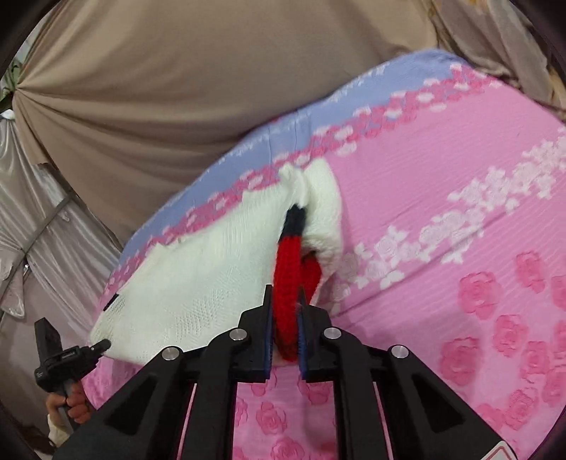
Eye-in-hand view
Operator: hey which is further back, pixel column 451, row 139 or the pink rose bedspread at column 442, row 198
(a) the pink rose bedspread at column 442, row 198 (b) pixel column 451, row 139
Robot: (b)
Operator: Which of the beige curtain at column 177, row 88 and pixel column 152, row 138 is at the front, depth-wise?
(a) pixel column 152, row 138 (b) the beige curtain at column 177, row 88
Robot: (b)
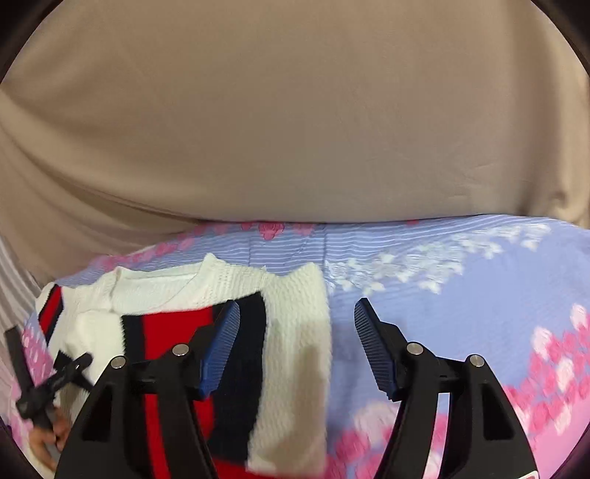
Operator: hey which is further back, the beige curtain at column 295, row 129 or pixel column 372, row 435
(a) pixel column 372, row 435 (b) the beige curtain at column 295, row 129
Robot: (b)
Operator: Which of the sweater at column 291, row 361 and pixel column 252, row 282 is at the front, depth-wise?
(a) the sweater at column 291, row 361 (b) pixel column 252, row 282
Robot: (a)
